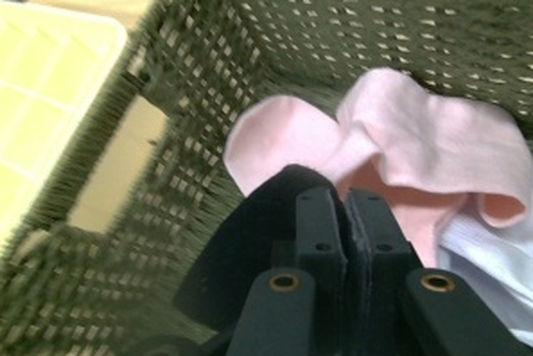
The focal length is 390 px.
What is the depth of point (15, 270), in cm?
18.7
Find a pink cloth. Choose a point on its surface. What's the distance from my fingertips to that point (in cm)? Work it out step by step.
Where the fingertips would meet: at (333, 217), depth ≈ 11.2 cm
Pink cloth: at (422, 146), depth ≈ 21.0 cm
Forward = object depth - fingertip depth = 21.0 - 11.2 = 9.8 cm
Right of the fingertips ≈ 5.6 cm
Down from the fingertips ≈ -3.2 cm
Total distance = √(forward² + right² + down²) = √(9.8² + 5.6² + (-3.2)²) = 11.7 cm
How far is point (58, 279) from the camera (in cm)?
20.7
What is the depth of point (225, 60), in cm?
25.9
